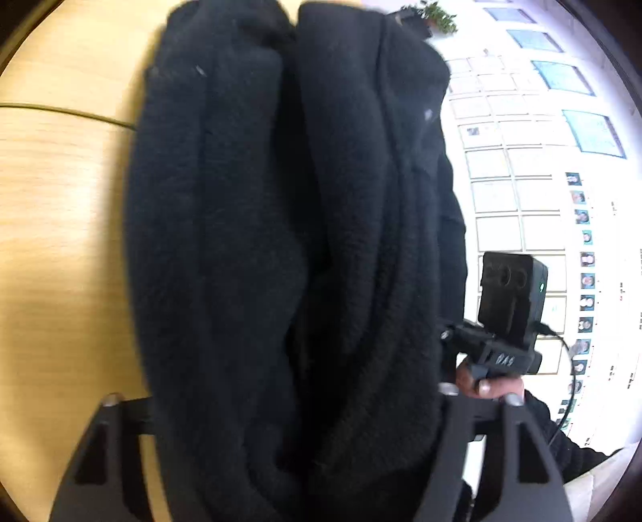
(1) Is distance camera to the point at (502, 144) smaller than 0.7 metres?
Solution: No.
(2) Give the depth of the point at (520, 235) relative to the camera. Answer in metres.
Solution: 1.14 metres.
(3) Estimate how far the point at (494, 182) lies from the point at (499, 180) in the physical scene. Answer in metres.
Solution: 0.04 metres.
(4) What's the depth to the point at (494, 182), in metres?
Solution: 1.23 metres.
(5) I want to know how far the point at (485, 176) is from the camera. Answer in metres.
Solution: 1.27 metres.
